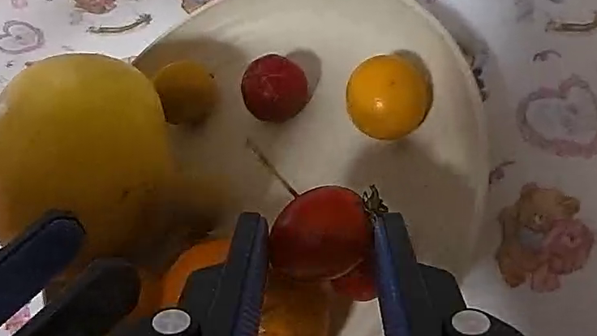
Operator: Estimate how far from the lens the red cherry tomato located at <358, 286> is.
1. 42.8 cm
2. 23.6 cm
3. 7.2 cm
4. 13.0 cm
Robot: 4
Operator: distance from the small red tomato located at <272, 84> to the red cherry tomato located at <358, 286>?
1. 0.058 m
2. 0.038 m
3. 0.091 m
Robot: 3
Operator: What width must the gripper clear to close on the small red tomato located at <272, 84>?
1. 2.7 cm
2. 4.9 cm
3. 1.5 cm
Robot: 1
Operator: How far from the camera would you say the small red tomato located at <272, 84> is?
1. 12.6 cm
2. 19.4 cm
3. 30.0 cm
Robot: 2
